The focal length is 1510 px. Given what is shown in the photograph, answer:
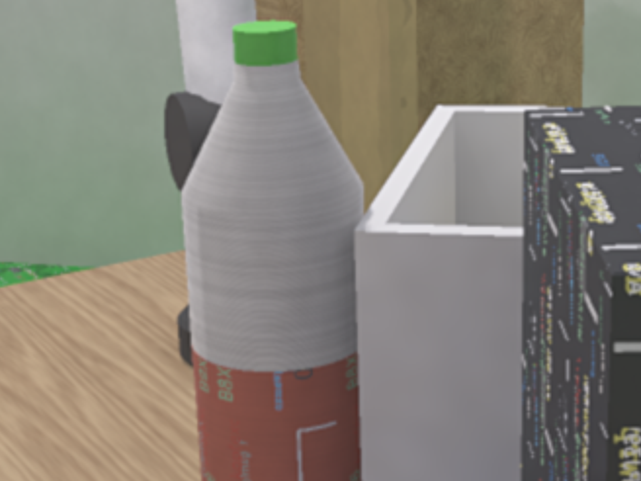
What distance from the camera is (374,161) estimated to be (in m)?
2.166

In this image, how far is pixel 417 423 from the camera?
2.390 ft

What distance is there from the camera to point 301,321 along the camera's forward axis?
0.710 meters

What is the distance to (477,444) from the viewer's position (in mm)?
725

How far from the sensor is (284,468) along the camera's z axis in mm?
731
